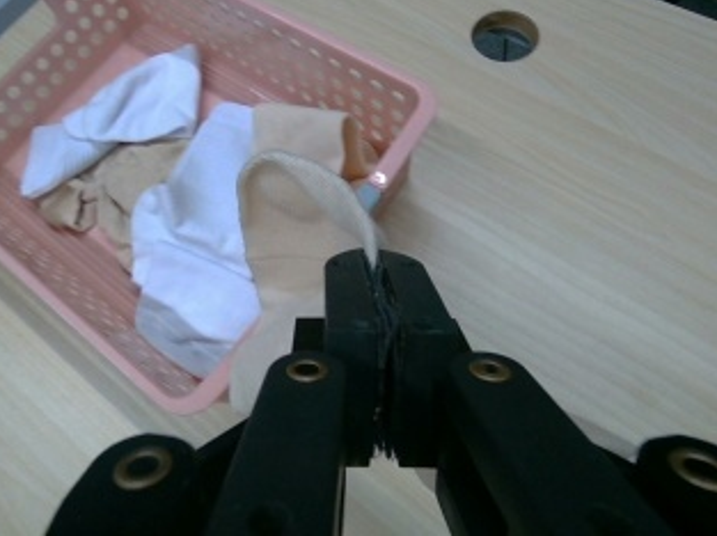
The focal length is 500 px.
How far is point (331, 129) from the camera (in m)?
0.267
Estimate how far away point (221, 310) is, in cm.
31.1
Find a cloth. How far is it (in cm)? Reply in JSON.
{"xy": [143, 108], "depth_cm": 36.6}
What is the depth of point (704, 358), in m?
0.281
